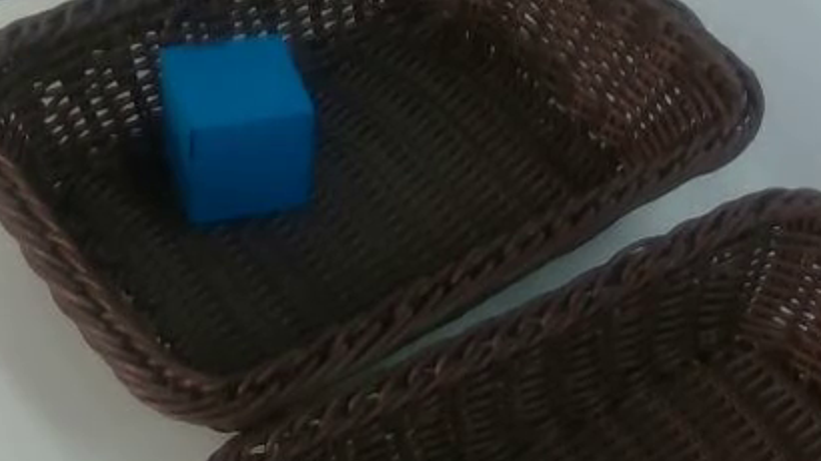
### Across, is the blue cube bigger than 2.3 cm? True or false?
True

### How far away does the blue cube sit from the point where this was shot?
46.1 cm

